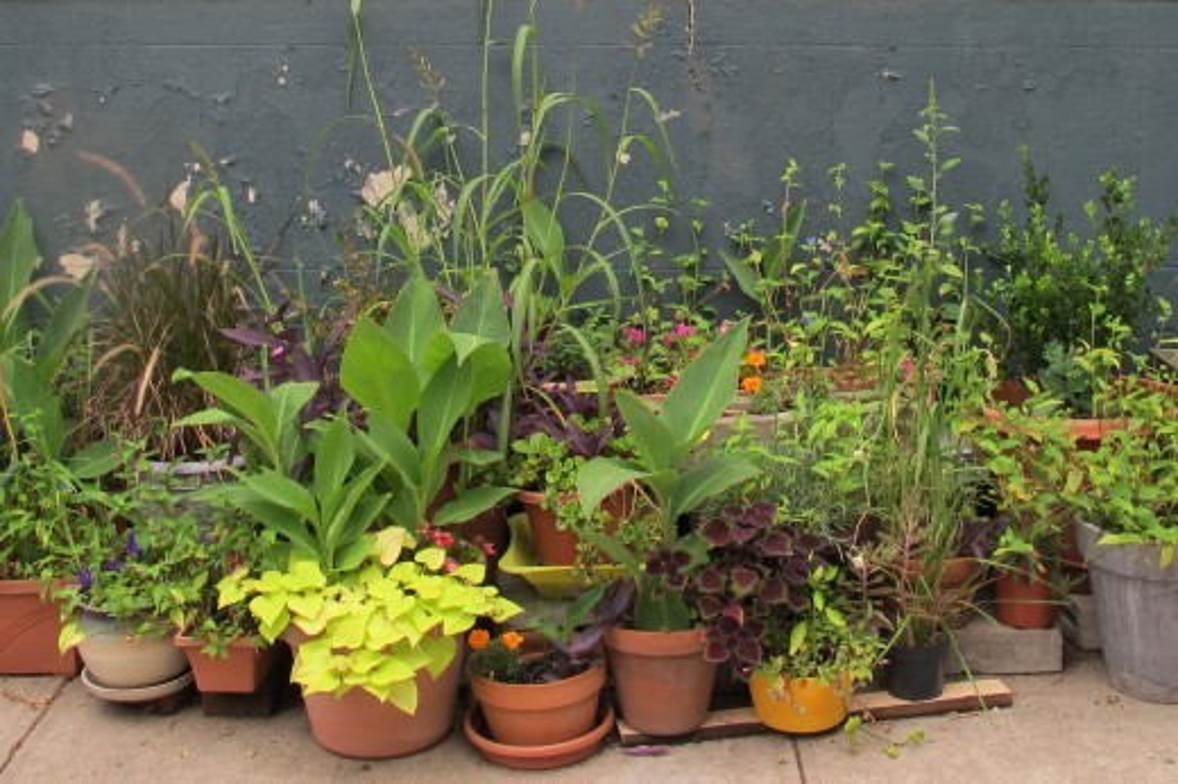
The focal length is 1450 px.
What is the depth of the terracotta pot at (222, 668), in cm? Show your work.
Edges: (176, 644), (274, 647)
Real size ≈ 26.4 cm
Apparent size = √((274 − 176)² + (647 − 644)²) = 98 px
Distance from the camera = focal length × real size ÷ apparent size = 1450 × 26.4 ÷ 98 = 390.6 cm
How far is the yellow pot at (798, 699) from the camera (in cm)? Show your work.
Edges: (751, 698), (848, 708)
Real size ≈ 25.5 cm
Apparent size = √((848 − 751)² + (708 − 698)²) = 98 px
Distance from the camera = focal length × real size ÷ apparent size = 1450 × 25.5 ÷ 98 = 377.3 cm
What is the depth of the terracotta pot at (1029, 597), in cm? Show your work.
Edges: (994, 600), (1056, 601)
Real size ≈ 17.7 cm
Apparent size = √((1056 − 994)² + (601 − 600)²) = 62 px
Distance from the camera = focal length × real size ÷ apparent size = 1450 × 17.7 ÷ 62 = 414.0 cm
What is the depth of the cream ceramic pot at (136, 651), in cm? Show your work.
Edges: (76, 644), (187, 668)
Real size ≈ 30.9 cm
Apparent size = √((187 − 76)² + (668 − 644)²) = 114 px
Distance from the camera = focal length × real size ÷ apparent size = 1450 × 30.9 ÷ 114 = 393.0 cm
